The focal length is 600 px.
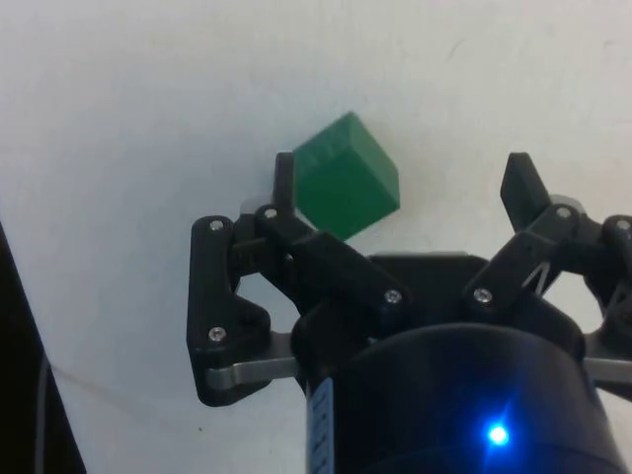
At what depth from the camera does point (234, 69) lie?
1.160 ft

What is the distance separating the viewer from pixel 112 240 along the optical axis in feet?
1.401

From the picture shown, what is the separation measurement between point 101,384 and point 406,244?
28.8 centimetres

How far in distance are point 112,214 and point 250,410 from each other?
21.1cm

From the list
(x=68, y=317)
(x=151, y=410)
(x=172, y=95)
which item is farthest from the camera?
(x=151, y=410)

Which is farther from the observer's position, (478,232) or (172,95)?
(478,232)

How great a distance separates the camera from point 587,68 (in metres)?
0.341

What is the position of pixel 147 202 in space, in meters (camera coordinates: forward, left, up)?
(0.408, 0.115, 0.030)

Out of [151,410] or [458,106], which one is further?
[151,410]

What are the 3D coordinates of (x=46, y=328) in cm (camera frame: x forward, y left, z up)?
(47.9, 21.5, -6.4)

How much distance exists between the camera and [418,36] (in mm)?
337

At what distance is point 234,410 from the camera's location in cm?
52.0

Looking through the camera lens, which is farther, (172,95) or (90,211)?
(90,211)

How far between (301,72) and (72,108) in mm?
144

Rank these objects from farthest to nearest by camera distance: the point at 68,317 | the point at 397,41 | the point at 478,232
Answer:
1. the point at 68,317
2. the point at 478,232
3. the point at 397,41

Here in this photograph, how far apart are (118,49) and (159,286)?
0.569 feet

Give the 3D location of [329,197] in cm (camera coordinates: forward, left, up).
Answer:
(34.0, -0.6, 2.8)

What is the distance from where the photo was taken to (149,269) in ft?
1.442

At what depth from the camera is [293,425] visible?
0.528 m

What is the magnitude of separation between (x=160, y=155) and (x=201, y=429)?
0.872ft

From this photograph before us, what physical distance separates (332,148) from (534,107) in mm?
125

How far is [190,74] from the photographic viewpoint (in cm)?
35.7

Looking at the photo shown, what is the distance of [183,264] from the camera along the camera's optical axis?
435 mm
